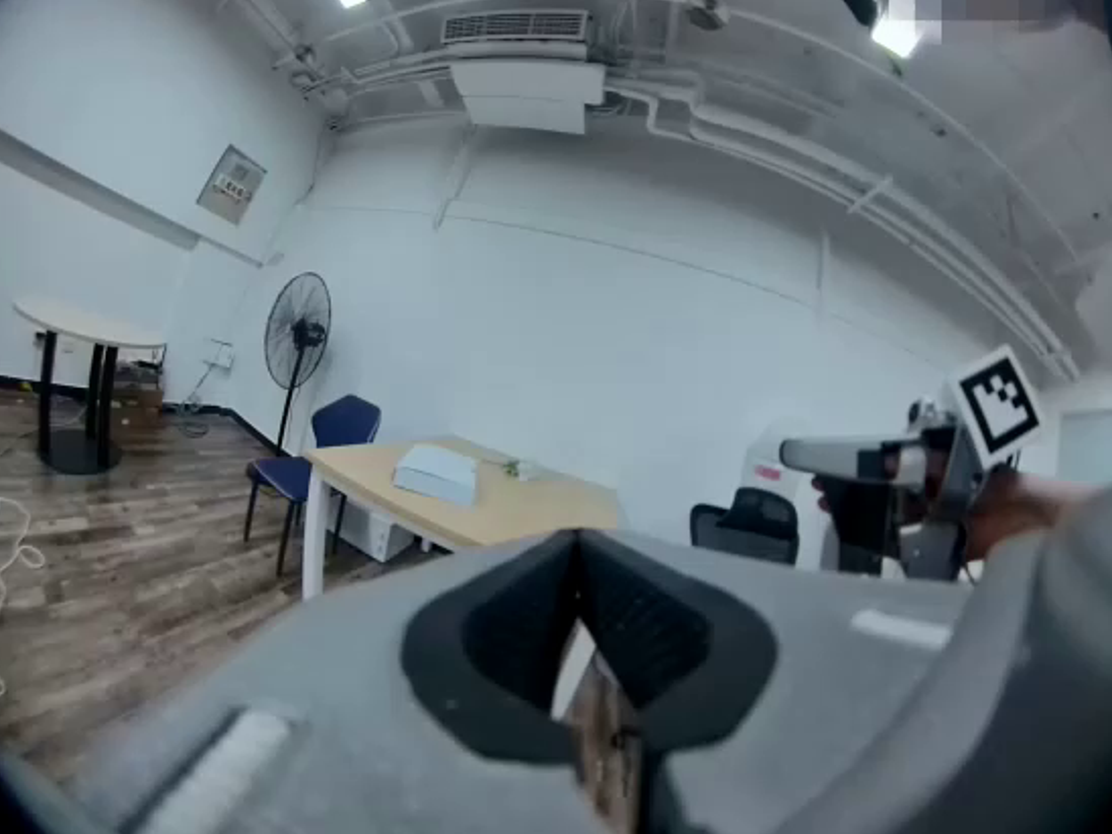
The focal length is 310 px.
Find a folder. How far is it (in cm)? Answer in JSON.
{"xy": [435, 469], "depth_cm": 94.4}
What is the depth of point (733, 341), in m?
1.826
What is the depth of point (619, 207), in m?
2.026
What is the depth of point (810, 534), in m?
1.611
